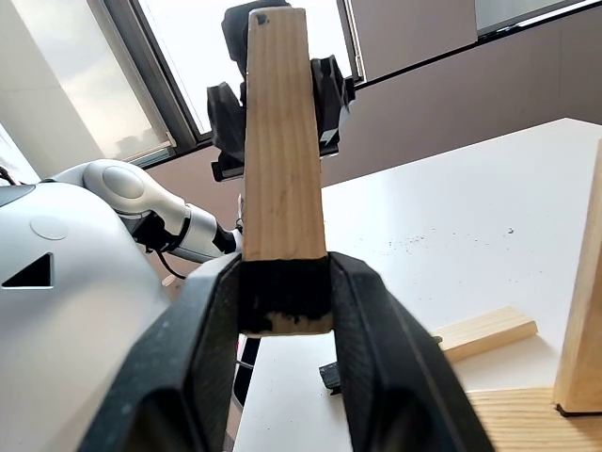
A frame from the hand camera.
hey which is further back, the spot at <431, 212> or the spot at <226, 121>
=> The spot at <431, 212>.
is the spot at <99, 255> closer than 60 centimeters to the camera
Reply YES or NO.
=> YES.
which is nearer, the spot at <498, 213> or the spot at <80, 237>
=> The spot at <80, 237>.
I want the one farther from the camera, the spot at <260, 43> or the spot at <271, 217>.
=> The spot at <260, 43>.
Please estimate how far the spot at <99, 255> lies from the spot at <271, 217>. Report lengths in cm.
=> 23.7 centimeters.
